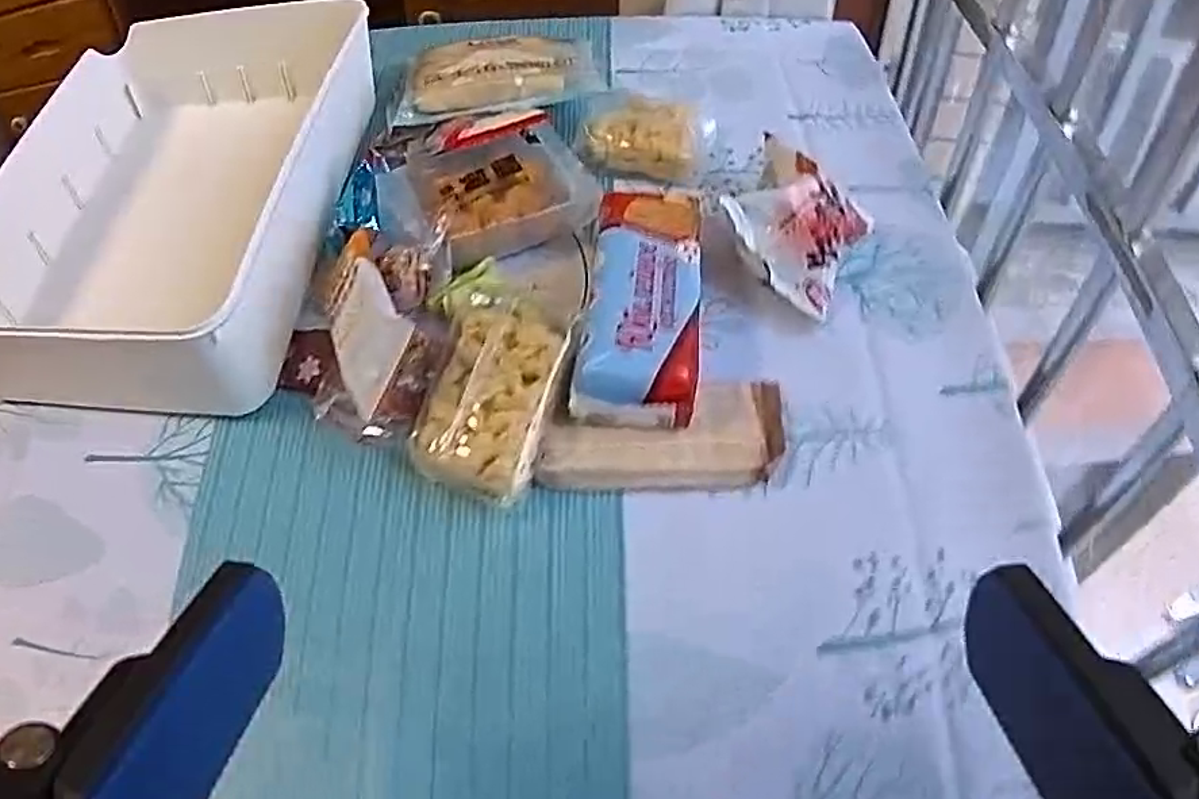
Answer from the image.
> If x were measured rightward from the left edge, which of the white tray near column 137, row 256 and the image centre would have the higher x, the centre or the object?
the centre
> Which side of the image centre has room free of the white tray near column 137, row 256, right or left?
right
